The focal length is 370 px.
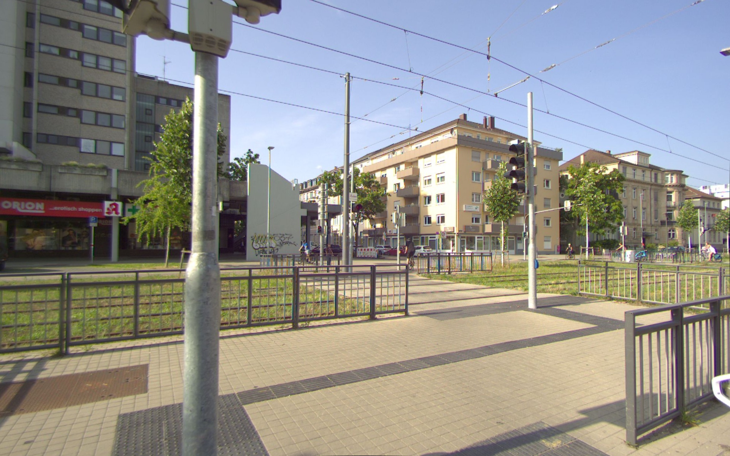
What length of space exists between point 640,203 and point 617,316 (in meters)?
83.6

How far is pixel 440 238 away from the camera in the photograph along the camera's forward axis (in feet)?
171

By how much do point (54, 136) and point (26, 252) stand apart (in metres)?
12.0

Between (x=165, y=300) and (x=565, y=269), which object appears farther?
(x=565, y=269)

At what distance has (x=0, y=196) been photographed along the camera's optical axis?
2541 cm

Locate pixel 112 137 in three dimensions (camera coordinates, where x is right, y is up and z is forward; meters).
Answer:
(-26.02, 9.17, 38.21)

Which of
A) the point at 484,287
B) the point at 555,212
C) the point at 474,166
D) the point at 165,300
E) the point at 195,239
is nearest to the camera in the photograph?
the point at 195,239

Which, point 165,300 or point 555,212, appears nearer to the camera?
point 165,300

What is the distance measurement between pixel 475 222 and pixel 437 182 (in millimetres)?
7351

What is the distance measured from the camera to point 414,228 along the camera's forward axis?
55480 millimetres

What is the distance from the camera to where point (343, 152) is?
62.9 feet

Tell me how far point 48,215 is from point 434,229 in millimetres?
39156

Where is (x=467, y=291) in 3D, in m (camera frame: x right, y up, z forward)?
(2.80, -1.65, 10.51)

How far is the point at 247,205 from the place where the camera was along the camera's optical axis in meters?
32.5

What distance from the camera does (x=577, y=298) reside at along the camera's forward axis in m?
8.95

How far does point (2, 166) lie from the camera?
2434 cm

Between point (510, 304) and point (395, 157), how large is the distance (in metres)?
53.3

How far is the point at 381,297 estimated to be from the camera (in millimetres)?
9207

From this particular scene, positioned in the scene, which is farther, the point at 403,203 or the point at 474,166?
the point at 403,203

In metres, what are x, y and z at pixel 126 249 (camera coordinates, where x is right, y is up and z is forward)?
(-21.72, -1.63, 33.62)

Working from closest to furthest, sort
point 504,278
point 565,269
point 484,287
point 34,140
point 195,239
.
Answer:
point 195,239, point 484,287, point 504,278, point 565,269, point 34,140

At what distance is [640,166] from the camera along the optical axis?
7440cm

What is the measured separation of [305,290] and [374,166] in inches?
2227
